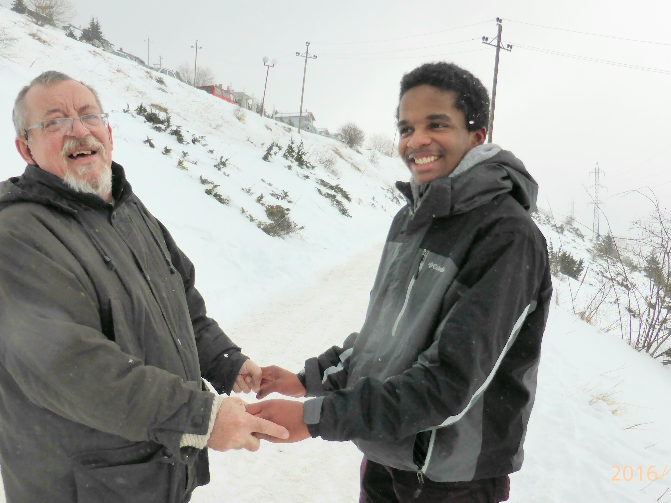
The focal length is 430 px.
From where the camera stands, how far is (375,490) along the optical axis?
5.91ft

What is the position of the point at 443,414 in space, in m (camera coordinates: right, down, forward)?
(0.34, 0.52, 1.38)

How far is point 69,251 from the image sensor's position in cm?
141

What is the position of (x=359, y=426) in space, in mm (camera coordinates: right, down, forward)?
(80, 586, 1437)

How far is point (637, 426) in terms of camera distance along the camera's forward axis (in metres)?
4.24

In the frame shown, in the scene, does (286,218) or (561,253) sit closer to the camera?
(286,218)

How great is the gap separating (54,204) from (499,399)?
1688mm

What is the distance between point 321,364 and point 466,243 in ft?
3.16

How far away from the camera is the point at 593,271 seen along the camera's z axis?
1653 centimetres

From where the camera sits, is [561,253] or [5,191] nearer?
[5,191]

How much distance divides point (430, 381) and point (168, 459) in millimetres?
987

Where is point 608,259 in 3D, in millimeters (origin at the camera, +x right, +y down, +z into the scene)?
(4816, 133, 7902)

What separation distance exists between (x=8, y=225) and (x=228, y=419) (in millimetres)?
984

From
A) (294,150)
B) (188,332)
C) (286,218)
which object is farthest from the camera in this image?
(294,150)

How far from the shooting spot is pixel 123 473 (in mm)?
1406

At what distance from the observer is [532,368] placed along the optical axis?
153cm

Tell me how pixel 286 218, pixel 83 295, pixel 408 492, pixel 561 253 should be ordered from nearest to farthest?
pixel 83 295 → pixel 408 492 → pixel 286 218 → pixel 561 253

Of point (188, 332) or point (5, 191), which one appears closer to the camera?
point (5, 191)

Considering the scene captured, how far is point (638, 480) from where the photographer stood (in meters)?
3.38

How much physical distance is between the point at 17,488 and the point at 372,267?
8.07 m

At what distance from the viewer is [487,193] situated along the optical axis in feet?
4.69

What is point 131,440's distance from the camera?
1.36m

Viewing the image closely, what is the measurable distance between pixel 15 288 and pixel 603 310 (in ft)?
32.7
